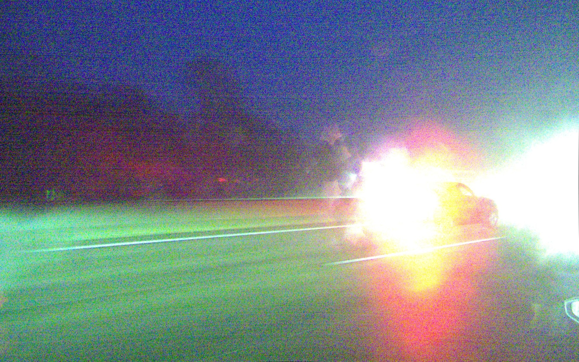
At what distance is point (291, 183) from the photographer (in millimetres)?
45786

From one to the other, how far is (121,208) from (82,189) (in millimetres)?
31987

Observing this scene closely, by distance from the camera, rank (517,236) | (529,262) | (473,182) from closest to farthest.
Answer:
(529,262)
(517,236)
(473,182)

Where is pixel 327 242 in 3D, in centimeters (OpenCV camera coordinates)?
(90, 144, 754)

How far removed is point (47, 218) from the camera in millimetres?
7713

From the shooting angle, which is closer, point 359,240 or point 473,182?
point 359,240

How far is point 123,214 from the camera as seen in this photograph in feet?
28.2

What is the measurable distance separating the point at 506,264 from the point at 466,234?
3.66 meters

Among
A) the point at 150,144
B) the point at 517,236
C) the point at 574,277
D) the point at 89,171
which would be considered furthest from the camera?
the point at 150,144

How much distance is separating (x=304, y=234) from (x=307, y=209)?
10.9 ft

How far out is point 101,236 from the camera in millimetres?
8072

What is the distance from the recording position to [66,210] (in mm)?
7924

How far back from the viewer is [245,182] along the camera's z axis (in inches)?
1698

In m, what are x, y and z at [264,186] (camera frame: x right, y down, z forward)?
(-3.97, 0.44, 43.80)

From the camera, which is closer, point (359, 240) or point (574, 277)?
point (574, 277)

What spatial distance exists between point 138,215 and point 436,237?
8.65m

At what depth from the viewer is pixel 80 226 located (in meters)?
8.03

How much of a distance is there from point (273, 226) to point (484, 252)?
233 inches

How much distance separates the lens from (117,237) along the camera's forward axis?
27.0ft

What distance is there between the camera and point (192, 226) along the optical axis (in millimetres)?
9349

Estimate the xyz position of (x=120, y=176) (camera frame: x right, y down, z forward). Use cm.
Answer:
(-2026, -79, 3521)

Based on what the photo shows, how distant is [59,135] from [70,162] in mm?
3030

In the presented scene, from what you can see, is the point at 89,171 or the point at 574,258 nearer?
the point at 574,258
